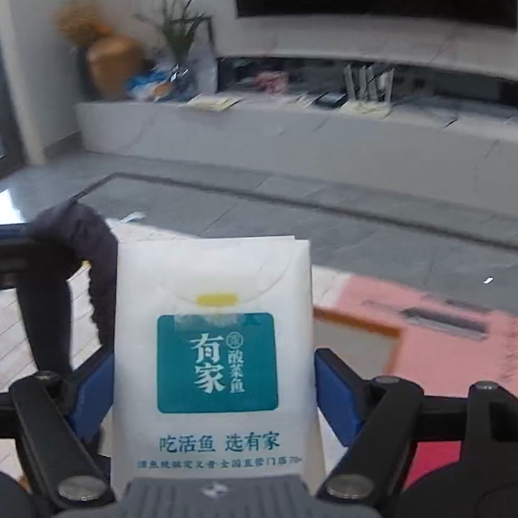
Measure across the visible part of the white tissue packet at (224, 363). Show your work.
True size ≈ 5.4 cm
Edges: (115, 368), (313, 360)
Apparent size = √((313 - 115)² + (368 - 360)²) = 198 px
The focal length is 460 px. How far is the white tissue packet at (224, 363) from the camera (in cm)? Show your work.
Depth = focal length · true size / apparent size = 460 · 5.4 / 198 = 12.5 cm
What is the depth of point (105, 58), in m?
2.215
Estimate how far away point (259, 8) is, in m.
1.787
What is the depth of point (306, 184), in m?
1.883
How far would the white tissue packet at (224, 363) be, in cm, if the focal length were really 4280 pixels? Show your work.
Depth = focal length · true size / apparent size = 4280 · 5.4 / 198 = 116.7 cm
